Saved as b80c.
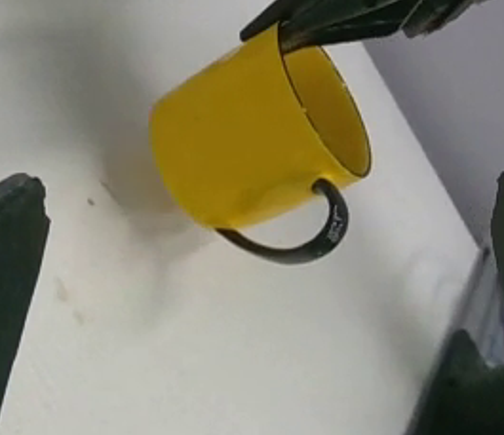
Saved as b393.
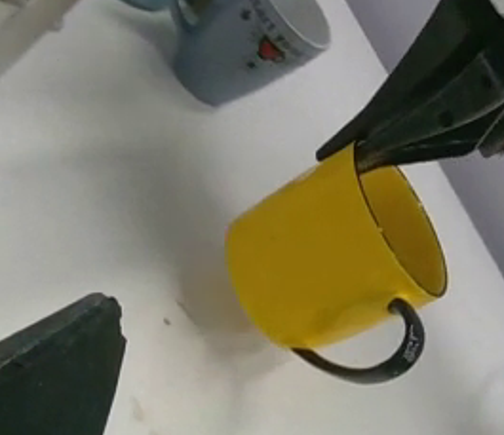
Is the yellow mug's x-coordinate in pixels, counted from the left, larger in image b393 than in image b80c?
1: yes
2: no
1
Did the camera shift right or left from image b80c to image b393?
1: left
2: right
1
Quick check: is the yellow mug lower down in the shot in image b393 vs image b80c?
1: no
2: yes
2
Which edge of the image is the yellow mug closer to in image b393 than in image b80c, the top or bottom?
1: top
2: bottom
2
